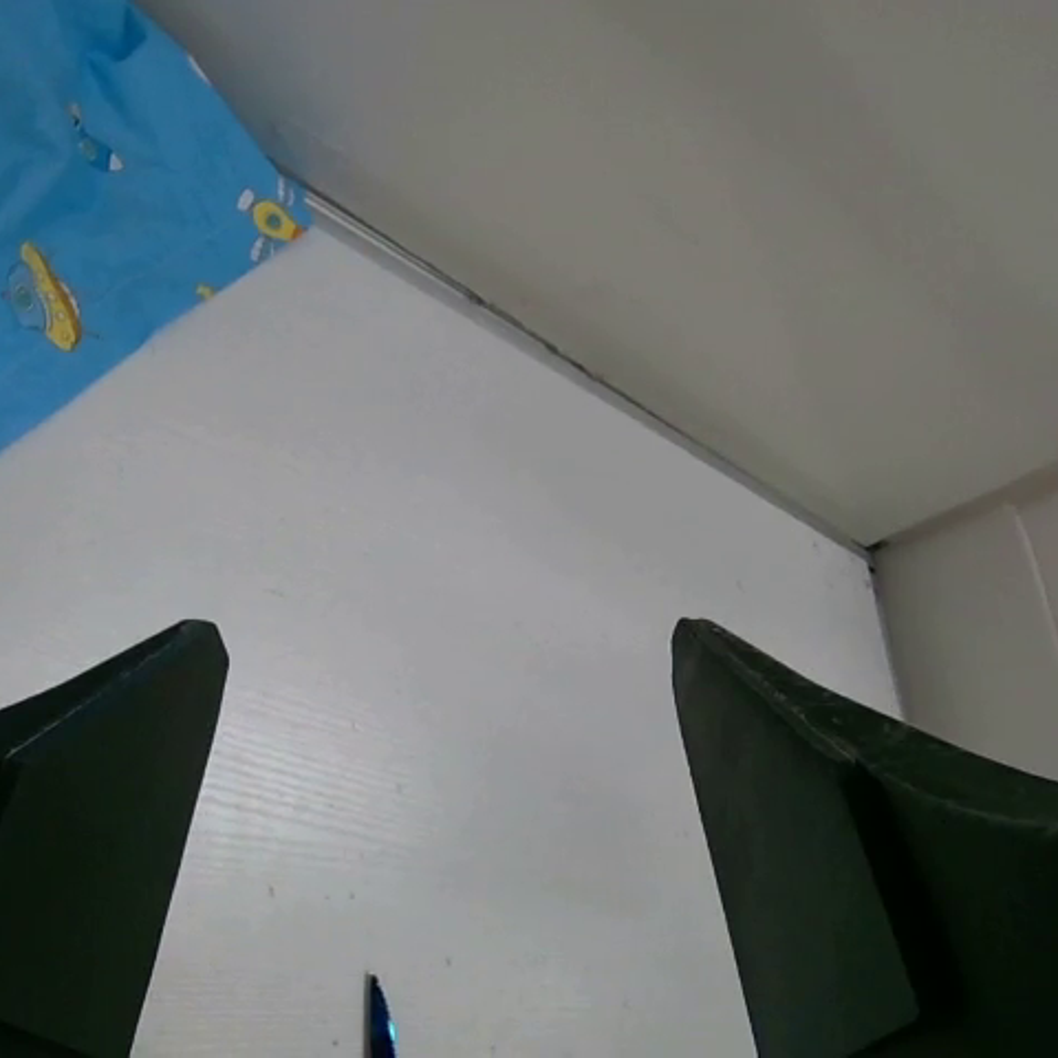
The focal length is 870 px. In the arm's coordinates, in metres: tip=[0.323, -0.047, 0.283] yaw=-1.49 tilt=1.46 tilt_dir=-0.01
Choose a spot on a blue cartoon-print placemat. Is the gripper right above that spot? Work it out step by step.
Blue cartoon-print placemat: pixel (12, 186)
Going straight down, the gripper lands at: (20, 865)
Error right in the image ≈ -0.086 m
Error up in the image ≈ 0.290 m
Image right, in the arm's axes = (cos(yaw), sin(yaw)) = (cos(-1.49), sin(-1.49)) = (0.081, -0.997)
Image up, in the arm's axes = (-sin(yaw), cos(yaw)) = (0.997, 0.081)
Move = error right × image right + error up × image up = -0.086 × (0.081, -0.997) + 0.290 × (0.997, 0.081) = (0.282, 0.109) m
Goal = tip + move = (0.323, -0.047) + (0.282, 0.109) = (0.605, 0.062) m
Distance to move = √(0.282² + 0.109²) = 0.302 m
Lined up (within 0.02 m)? 0.302 ≥ 0.02, so no
